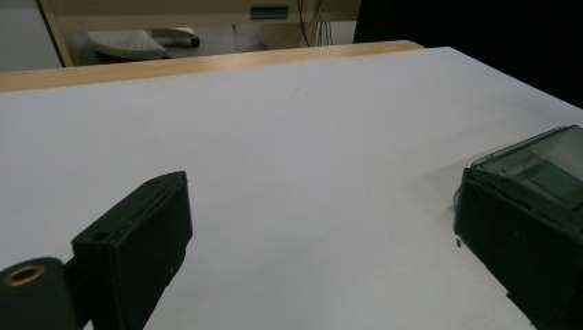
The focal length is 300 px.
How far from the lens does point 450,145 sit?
345 mm

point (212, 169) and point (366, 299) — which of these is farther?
point (212, 169)

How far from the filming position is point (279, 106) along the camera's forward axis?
357 mm

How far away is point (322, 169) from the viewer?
28.2 centimetres

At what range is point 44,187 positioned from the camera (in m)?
0.223

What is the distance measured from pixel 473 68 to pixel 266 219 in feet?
1.750

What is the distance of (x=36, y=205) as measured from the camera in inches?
8.30

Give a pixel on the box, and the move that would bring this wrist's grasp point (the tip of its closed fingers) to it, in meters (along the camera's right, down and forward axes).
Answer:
[550, 161], offset (0.284, -0.012, 0.223)

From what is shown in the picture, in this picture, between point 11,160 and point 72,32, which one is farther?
point 72,32

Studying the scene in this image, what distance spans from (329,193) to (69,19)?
130.1 cm

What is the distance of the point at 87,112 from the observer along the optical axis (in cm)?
29.8

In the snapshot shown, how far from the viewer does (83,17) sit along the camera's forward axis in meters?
1.099

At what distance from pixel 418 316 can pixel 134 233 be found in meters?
0.188

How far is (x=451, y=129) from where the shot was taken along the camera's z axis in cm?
37.0

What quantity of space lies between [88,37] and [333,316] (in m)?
1.970

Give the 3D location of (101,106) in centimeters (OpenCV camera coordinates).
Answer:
(-19.8, -6.1, 30.8)

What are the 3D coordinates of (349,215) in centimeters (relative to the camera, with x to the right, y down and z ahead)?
(4.7, 4.1, 24.4)

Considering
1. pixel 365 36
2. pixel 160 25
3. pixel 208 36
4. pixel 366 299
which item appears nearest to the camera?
pixel 366 299
